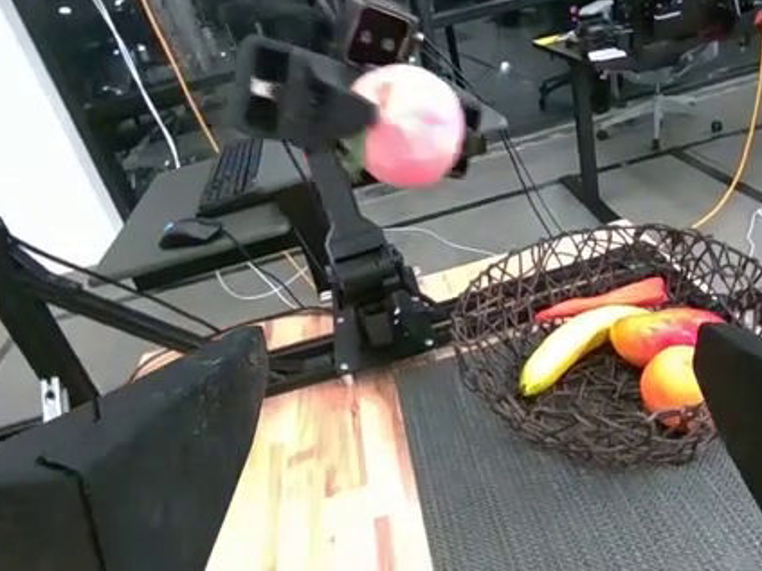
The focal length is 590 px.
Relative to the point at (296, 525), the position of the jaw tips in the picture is higher.
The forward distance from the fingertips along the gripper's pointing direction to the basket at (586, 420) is 28.7 centimetres.
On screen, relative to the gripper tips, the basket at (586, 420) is lower.
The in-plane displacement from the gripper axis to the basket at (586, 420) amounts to 10.9 centimetres right and 23.4 centimetres down.
